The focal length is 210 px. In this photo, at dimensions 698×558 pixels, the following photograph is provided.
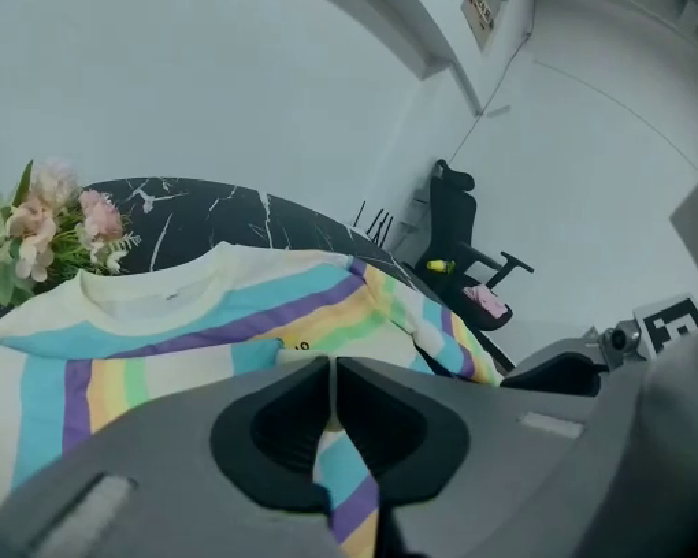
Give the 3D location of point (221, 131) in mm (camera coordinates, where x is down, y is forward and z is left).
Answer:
(-444, 465, 385)

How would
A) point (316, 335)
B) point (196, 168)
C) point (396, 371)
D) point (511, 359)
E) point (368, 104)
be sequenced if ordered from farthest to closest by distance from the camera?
point (511, 359) > point (368, 104) > point (196, 168) > point (316, 335) > point (396, 371)

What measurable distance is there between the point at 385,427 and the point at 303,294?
0.180 m

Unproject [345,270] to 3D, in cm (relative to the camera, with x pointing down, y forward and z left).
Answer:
(-1.2, 28.5, 0.4)

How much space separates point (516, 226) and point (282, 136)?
158.7cm

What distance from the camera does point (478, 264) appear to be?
4.815 feet

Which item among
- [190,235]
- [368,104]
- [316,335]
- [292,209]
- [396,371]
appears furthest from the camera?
[368,104]

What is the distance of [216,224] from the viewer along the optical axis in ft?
0.856

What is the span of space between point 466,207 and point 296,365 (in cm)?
157.6

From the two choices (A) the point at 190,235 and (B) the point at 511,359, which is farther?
(B) the point at 511,359

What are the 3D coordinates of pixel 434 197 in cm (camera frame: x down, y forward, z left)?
(-47.9, 115.1, -52.2)

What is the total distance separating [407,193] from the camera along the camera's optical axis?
130.1cm

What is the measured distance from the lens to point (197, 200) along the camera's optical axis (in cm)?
28.1

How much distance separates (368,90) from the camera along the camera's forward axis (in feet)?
2.189

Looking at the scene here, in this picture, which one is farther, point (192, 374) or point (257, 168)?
point (257, 168)

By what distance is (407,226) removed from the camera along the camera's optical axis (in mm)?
1607

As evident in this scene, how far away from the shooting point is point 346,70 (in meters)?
0.547

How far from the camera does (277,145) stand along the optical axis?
2.049 feet

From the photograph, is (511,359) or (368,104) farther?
(511,359)

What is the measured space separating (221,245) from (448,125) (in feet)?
4.768

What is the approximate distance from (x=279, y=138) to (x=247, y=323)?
0.708m

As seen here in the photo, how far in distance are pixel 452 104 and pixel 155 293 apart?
1.504 metres

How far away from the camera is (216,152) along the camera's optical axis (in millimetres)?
503
